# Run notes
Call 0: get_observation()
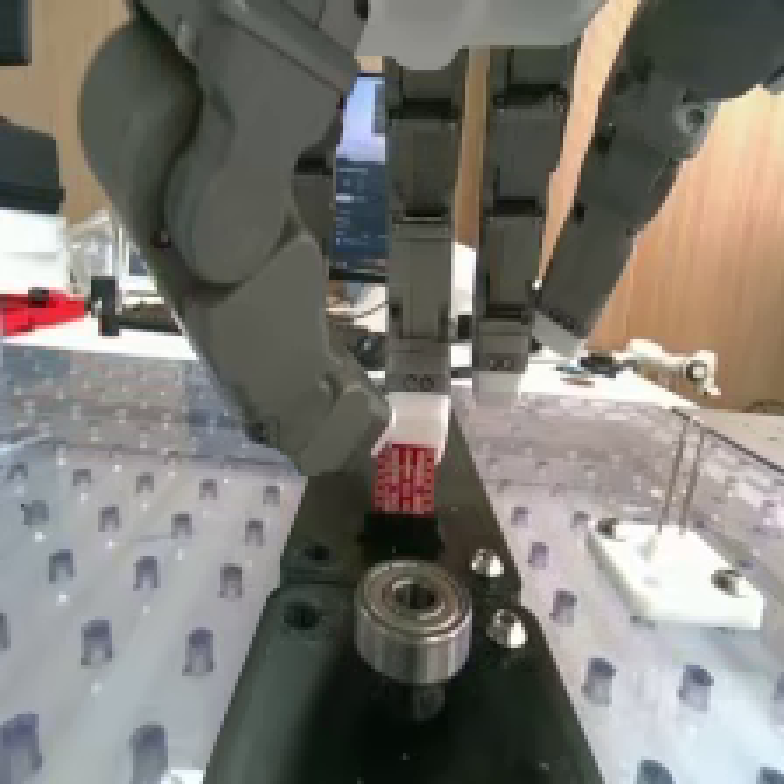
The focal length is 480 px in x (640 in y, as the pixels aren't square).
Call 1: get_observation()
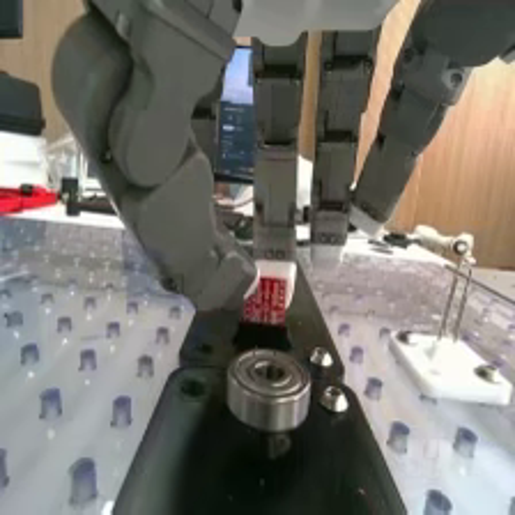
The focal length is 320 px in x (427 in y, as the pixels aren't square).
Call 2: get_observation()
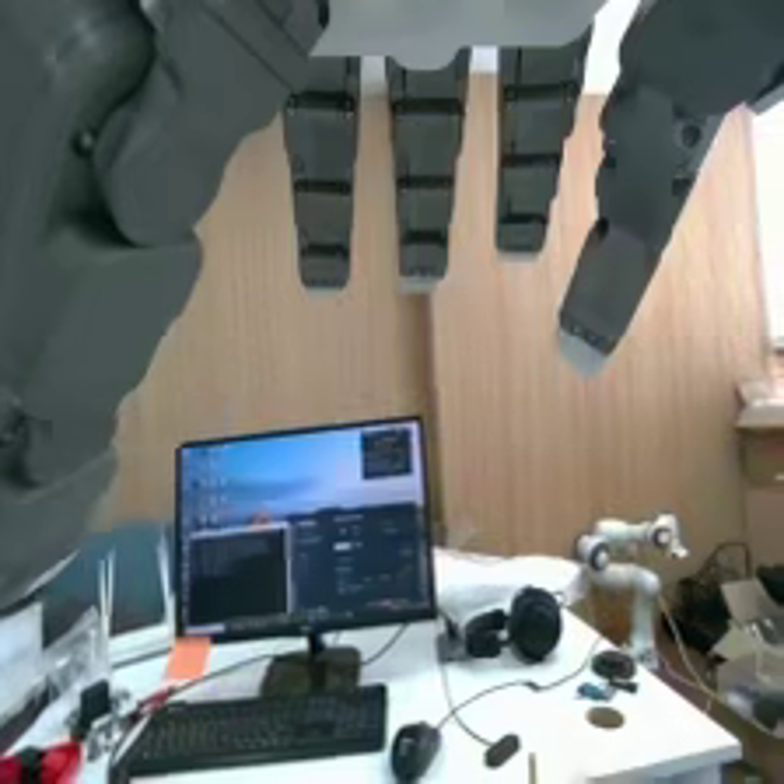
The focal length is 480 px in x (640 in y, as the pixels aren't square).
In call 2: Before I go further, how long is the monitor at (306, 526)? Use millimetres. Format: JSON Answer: {"estimate_mm": 533}
